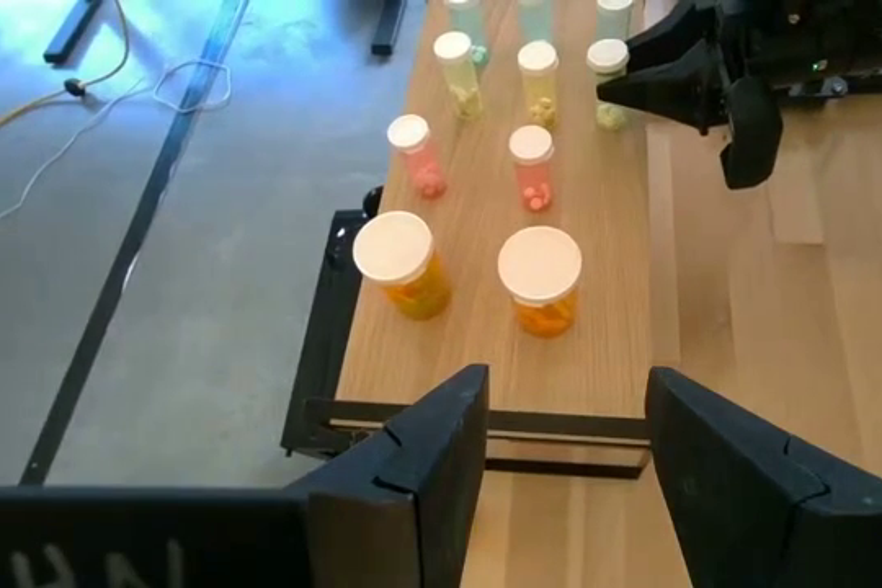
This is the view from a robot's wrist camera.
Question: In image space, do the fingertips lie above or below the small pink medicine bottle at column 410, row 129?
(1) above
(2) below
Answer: 2

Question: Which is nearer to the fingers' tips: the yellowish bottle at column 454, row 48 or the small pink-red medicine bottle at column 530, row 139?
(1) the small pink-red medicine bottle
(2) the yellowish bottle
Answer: 1

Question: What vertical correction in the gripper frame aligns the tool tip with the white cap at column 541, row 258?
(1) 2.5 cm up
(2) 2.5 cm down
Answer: 2

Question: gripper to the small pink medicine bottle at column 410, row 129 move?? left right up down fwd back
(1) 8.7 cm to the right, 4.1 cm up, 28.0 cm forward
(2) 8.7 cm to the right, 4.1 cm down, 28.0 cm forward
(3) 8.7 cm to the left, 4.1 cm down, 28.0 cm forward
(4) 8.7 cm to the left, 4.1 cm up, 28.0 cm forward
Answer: 4

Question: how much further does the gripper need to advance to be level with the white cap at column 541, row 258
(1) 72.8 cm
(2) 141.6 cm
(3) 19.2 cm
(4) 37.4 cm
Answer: 3

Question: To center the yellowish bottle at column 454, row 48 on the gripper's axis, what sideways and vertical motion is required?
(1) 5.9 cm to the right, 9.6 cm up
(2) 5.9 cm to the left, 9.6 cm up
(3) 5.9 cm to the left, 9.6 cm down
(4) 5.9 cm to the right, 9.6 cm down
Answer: 2

